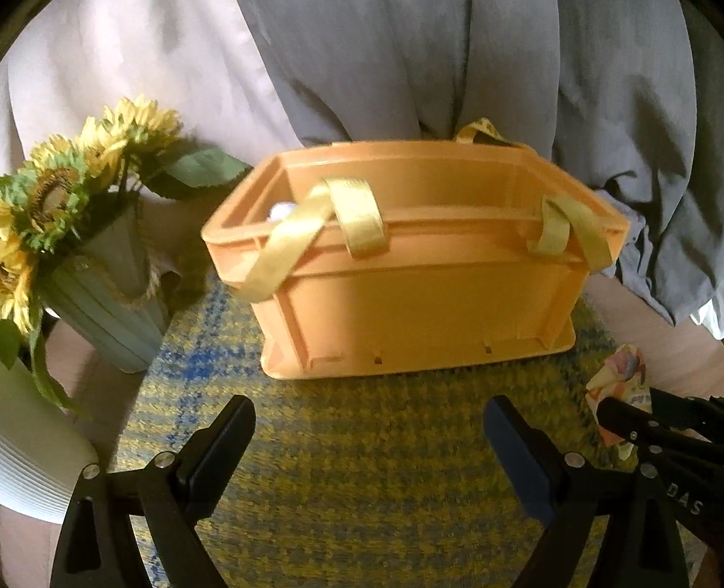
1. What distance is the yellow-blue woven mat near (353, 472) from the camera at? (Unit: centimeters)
I'd say 18.2 centimeters.
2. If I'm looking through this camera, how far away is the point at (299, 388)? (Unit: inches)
It's roughly 9.4 inches from the lens.
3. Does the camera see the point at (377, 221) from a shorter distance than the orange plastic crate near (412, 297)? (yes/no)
Yes.
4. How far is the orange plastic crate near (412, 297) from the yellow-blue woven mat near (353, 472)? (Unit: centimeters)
Somewhere around 12.9 centimeters.
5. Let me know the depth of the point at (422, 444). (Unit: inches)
Estimated at 7.6 inches.
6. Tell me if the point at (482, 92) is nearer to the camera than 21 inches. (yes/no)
Yes.
